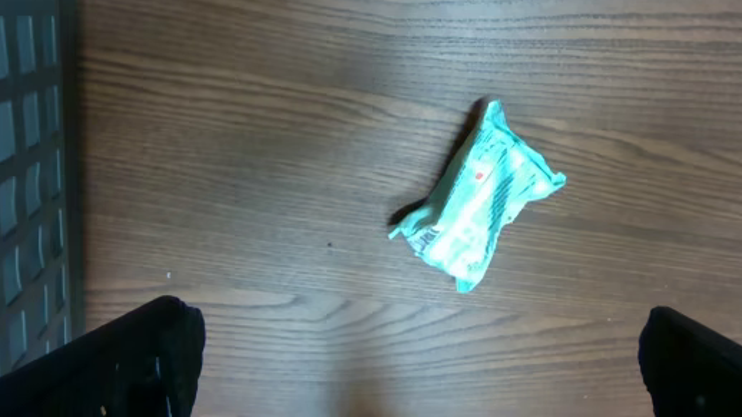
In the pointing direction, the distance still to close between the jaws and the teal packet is 8.1 inches.
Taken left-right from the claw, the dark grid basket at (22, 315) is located 8.0 inches to the left.
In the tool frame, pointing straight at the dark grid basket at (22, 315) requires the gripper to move down.
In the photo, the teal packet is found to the right of the gripper.
